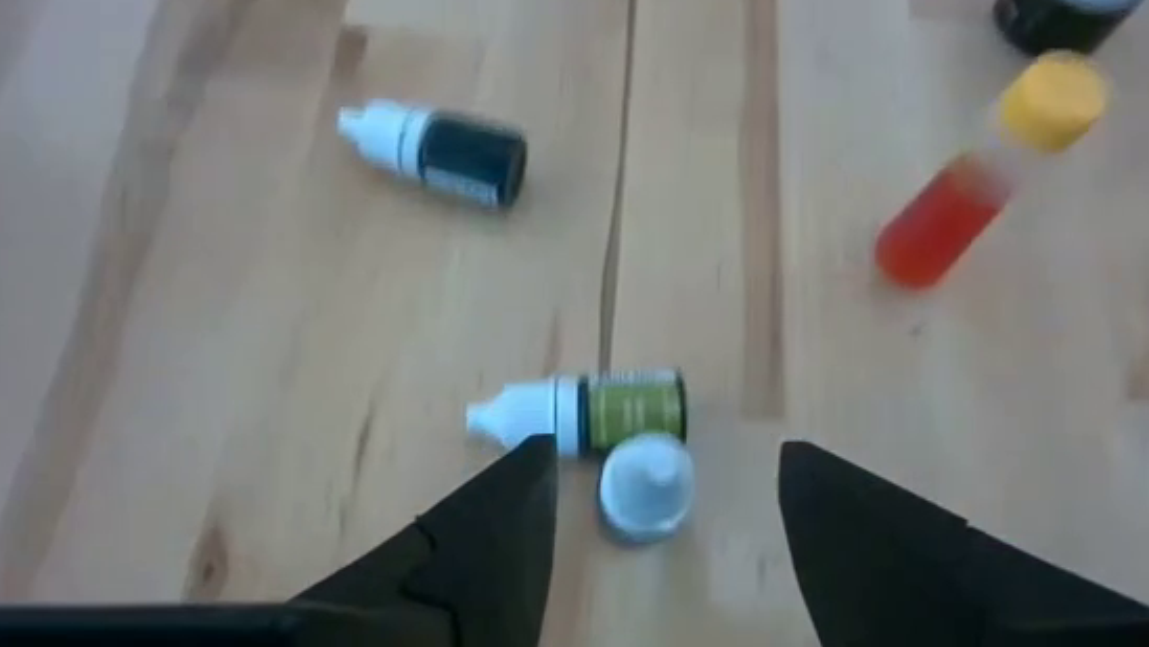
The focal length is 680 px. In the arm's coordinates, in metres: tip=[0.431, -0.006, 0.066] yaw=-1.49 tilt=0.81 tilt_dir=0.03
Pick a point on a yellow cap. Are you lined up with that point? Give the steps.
Yellow cap: at (1053, 101)
Going straight down, the gripper lands at: (663, 484)
Offset right in the picture ≈ 0.070 m
Offset up in the picture ≈ 0.063 m
Picture right, in the arm's axes = (cos(yaw), sin(yaw)) = (cos(-1.49), sin(-1.49)) = (0.081, -0.997)
Picture up, in the arm's axes = (-sin(yaw), cos(yaw)) = (0.997, 0.081)
Move = offset right × picture right + offset up × picture up = 0.070 × (0.081, -0.997) + 0.063 × (0.997, 0.081) = (0.068, -0.065) m
New position = tip + move = (0.431, -0.006) + (0.068, -0.065) = (0.499, -0.071) m
Length of the move = √(0.068² + (-0.065)²) = 0.094 m
Lined up (within 0.02 m)? 0.094 ≥ 0.02, so no
